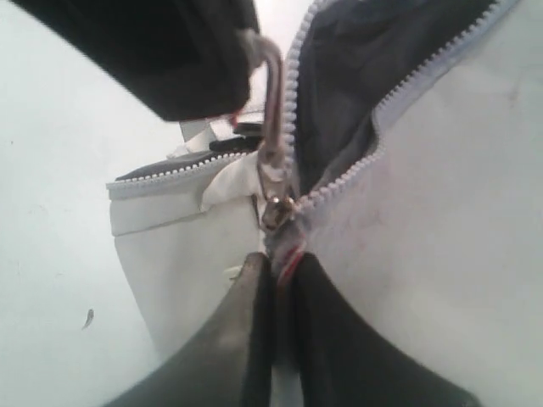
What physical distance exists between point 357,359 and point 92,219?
0.862 ft

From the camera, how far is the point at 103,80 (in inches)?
13.44

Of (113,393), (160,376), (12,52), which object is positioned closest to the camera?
(160,376)

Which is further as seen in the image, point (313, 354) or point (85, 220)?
point (85, 220)

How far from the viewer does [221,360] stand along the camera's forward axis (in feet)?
0.23

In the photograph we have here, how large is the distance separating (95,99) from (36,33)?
99mm

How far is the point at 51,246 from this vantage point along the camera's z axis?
0.28m

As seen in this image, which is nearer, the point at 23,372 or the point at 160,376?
the point at 160,376

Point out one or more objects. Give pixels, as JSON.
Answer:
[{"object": "slider", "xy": [275, 207]}]

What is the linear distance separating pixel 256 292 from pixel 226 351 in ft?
0.07

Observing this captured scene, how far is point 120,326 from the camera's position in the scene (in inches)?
10.33

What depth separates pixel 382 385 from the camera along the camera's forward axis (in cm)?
6.0

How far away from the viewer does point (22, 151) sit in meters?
0.32

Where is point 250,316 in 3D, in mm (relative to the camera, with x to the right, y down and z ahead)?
(-4, 26, 84)

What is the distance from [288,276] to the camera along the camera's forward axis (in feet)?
0.34

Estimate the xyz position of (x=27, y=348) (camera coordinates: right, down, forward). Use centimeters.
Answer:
(-15.0, 10.0, 26.0)

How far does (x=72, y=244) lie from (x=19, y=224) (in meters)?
0.04

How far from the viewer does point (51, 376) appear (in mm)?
253
